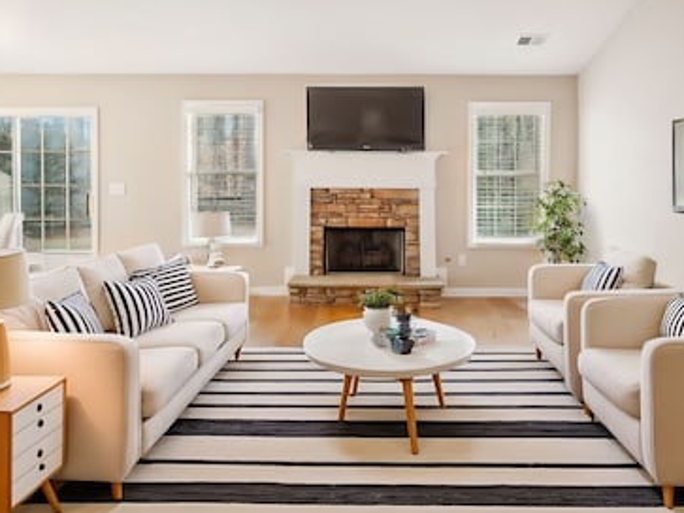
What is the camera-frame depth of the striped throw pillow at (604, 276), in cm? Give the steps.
Edge pixels: (583, 276), (622, 276)
Real size parallel to the image plane ≈ 25.8 cm
Apparent size = 622 - 583 = 39 px
Focal length ≈ 640 px
Depth = focal length × real size / apparent size = 640 × 25.8 / 39 = 423.4 cm
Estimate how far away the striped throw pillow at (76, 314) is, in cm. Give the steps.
Edge pixels: (43, 313), (95, 313)
Real size parallel to the image plane ≈ 25.7 cm
Apparent size = 95 - 43 = 52 px
Depth = focal length × real size / apparent size = 640 × 25.7 / 52 = 316.3 cm
